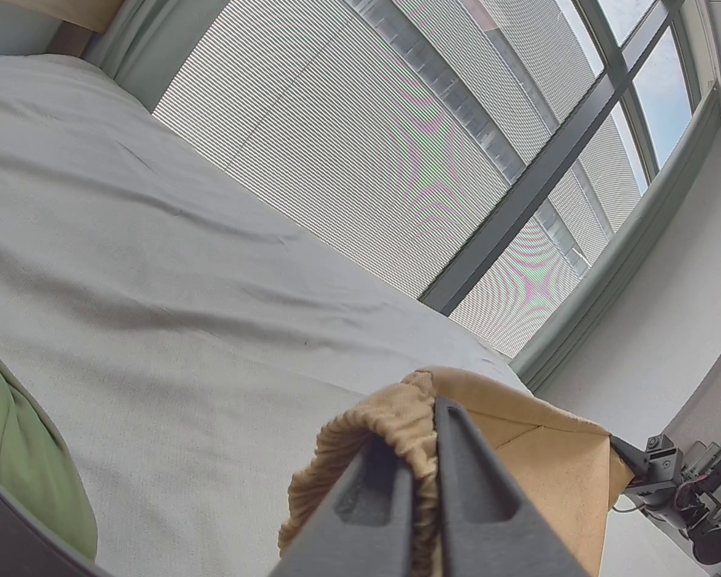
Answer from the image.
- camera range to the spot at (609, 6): 85.0 cm.
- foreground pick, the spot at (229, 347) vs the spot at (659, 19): The spot at (229, 347).
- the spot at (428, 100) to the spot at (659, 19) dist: 159.5 cm.
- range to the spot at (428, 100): 101.3 cm.
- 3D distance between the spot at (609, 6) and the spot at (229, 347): 204.9 cm.
